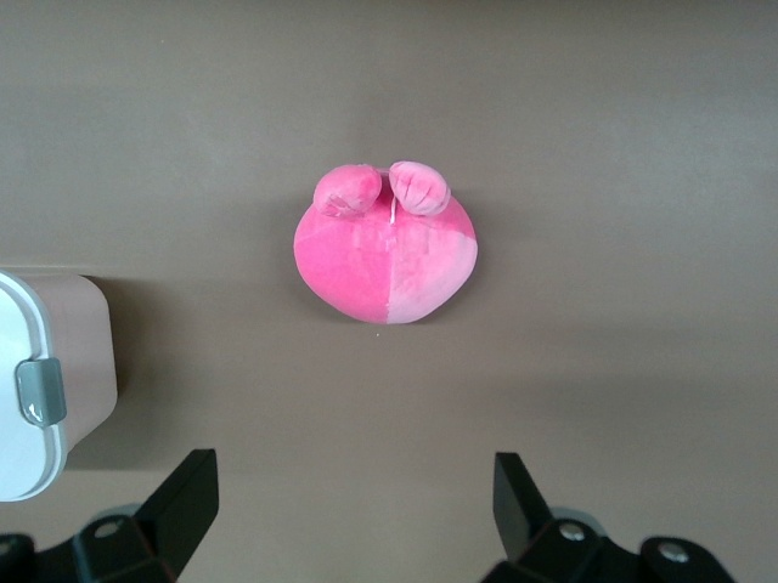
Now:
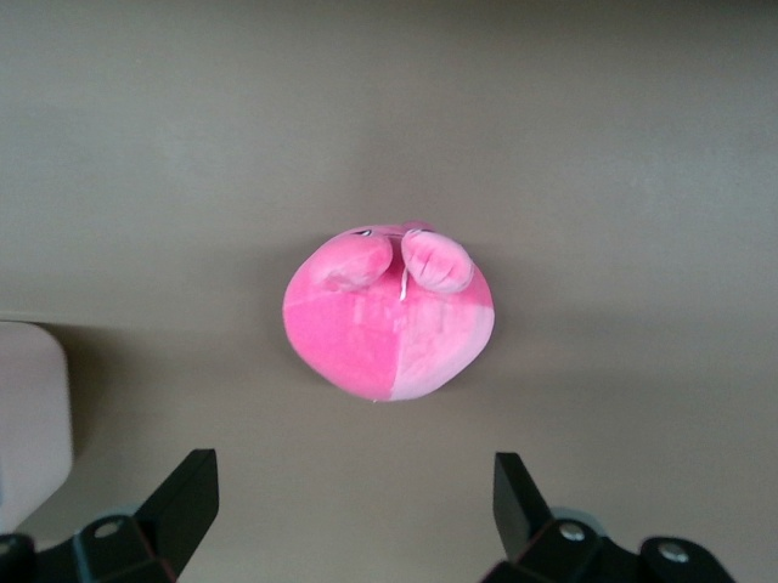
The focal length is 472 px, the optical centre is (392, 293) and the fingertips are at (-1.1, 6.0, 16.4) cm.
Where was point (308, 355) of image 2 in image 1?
[316, 283]
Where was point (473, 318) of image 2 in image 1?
[456, 243]
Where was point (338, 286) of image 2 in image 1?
[337, 209]
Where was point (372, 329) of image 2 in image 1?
[368, 251]
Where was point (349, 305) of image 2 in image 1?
[348, 232]
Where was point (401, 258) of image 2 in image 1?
[390, 187]
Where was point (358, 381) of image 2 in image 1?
[358, 301]
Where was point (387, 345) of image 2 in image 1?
[381, 264]
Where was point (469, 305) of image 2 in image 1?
[451, 231]
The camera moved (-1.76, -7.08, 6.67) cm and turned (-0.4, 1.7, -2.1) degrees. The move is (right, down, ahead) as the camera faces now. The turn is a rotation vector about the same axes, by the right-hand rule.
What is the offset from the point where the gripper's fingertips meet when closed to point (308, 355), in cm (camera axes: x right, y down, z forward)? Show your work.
Same point in image 1: (316, 283)
Lens distortion: small
Without the rotation = (316, 283) rotated by (0.4, -1.7, 2.1) degrees = (302, 277)
Disparity in y = 277 − 355 = -78 px
Pixels from centre = 277 − 293 = -16 px
Depth = (focal length × move down − pixels from centre × move ahead) ÷ disparity = (472 × (-7.08) − (-16) × 6.67) ÷ (-78) = (-3341.76 − (-106.72)) ÷ (-78) = -3235.04 ÷ (-78) = 41.5 cm
Right of the camera = (x − centre x) × depth ÷ focal length = (308 − 392) × 41.5 ÷ 472 = -7.4 cm
Down from the camera = (y − centre y) × depth ÷ focal length = (355 − 293) × 41.5 ÷ 472 = 5.5 cm
From the fingertips = (right, down, depth) − fingertips = (-7.4, 5.5, 41.5) − (-1.1, 6.0, 16.4) = (-6.3, -0.5, 25.1) cm
Between the fingers? no
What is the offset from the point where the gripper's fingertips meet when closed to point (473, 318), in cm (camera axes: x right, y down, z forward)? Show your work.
Same point in image 1: (456, 243)
Lens distortion: small
Without the rotation = (456, 243) rotated by (0.4, -1.7, 2.1) degrees = (444, 242)
Disparity in y = 242 − 318 = -76 px
Pixels from centre = 242 − 293 = -51 px
Depth = (focal length × move down − pixels from centre × move ahead) ÷ disparity = (472 × (-7.08) − (-51) × 6.67) ÷ (-76) = (-3341.76 − (-340.17)) ÷ (-76) = -3001.59 ÷ (-76) = 39.5 cm
Right of the camera = (x − centre x) × depth ÷ focal length = (473 − 392) × 39.5 ÷ 472 = 6.8 cm
Down from the camera = (y − centre y) × depth ÷ focal length = (318 − 293) × 39.5 ÷ 472 = 2.1 cm
From the fingertips = (right, down, depth) − fingertips = (6.8, 2.1, 39.5) − (-1.1, 6.0, 16.4) = (7.9, -3.9, 23.1) cm
Between the fingers? no
